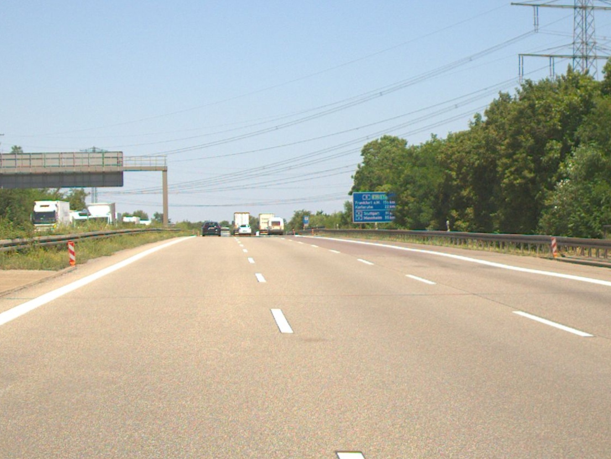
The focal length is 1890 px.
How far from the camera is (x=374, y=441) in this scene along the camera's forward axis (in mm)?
12490

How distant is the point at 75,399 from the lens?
15.1 metres

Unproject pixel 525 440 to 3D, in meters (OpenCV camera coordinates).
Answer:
(1.47, 1.40, 12.66)

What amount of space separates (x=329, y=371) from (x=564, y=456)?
20.5ft

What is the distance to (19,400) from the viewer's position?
1499 cm

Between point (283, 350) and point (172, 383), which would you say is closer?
point (172, 383)

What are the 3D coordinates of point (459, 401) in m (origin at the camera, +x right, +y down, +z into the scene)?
(1.24, 1.37, 15.25)

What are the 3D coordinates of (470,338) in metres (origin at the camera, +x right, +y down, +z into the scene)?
(1.98, 1.30, 22.85)

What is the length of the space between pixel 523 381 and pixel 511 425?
3.46m

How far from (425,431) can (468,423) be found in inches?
31.0

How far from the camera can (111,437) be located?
1255 centimetres

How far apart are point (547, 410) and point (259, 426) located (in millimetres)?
2578

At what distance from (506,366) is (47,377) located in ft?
14.9

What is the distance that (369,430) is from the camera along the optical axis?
43.1ft

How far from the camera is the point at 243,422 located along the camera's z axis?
1355 centimetres

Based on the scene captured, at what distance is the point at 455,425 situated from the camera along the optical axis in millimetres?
13559

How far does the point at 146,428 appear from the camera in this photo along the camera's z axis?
43.1 ft

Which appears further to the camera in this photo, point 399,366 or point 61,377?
point 399,366

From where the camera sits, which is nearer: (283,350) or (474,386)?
(474,386)

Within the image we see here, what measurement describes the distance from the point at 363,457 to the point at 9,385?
5564 mm

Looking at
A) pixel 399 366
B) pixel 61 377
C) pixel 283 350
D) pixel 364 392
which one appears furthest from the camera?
pixel 283 350

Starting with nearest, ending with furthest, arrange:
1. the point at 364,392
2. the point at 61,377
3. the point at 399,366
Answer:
the point at 364,392 → the point at 61,377 → the point at 399,366

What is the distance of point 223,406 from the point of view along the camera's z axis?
1452cm
